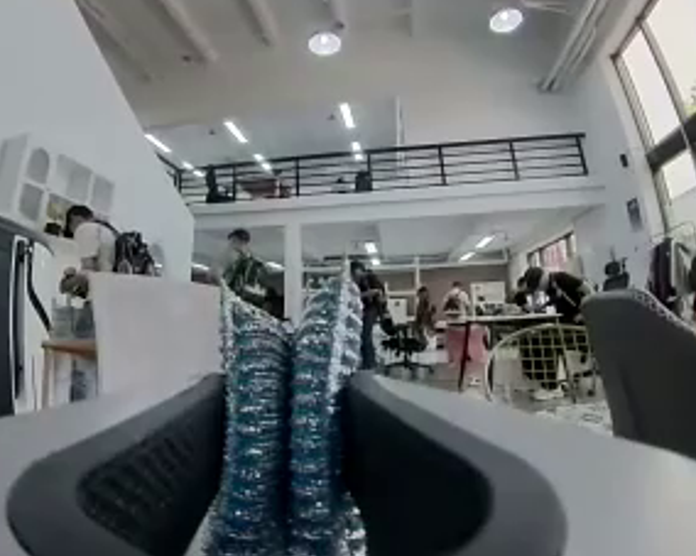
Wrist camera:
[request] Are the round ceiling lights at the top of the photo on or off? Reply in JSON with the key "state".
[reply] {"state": "on"}
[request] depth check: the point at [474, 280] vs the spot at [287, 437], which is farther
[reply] point at [474, 280]
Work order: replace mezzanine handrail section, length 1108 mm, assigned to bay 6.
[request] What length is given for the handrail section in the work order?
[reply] The handrail section is listed as 1108 mm long.
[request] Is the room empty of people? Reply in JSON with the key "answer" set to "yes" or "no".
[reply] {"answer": "no"}
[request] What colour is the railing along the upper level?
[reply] The railing is black.
